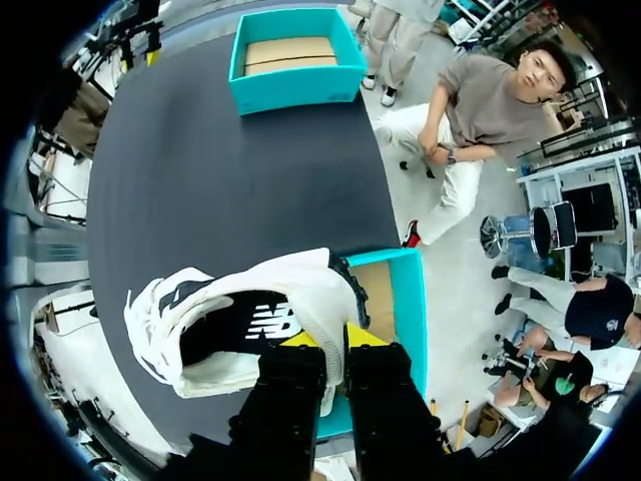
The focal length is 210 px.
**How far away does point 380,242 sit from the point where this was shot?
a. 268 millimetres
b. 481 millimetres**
b.

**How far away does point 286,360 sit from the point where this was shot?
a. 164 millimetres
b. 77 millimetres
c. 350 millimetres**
b.

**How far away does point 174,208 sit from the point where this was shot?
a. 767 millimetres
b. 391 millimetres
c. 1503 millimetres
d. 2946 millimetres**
b.

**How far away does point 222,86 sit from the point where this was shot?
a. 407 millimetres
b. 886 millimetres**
a.

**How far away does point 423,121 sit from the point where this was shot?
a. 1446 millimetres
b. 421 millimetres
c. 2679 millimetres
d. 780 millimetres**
d.

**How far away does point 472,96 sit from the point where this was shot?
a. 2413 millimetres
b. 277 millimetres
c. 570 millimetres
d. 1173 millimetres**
c.

